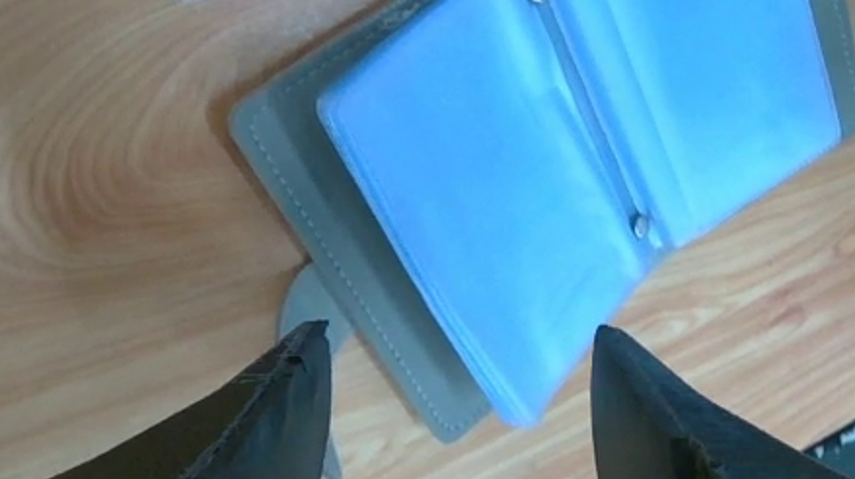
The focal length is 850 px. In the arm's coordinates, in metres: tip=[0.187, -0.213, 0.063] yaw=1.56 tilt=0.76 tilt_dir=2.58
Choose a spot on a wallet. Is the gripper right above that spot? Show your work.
Wallet: at (528, 131)
Spot straight below the gripper: (360, 263)
Offset right in the image ≈ 0.040 m
Offset up in the image ≈ 0.029 m
Image right, in the arm's axes = (cos(yaw), sin(yaw)) = (cos(1.56), sin(1.56)) = (0.011, 1.000)
Image up, in the arm's axes = (-sin(yaw), cos(yaw)) = (-1.000, 0.011)
Move = offset right × image right + offset up × image up = 0.040 × (0.011, 1.000) + 0.029 × (-1.000, 0.011) = (-0.029, 0.040) m
Target = tip + move = (0.187, -0.213) + (-0.029, 0.040) = (0.158, -0.173) m
Length of the move = √((-0.029)² + 0.040²) = 0.049 m
Lined up (within 0.02 m)? 0.049 ≥ 0.02, so no
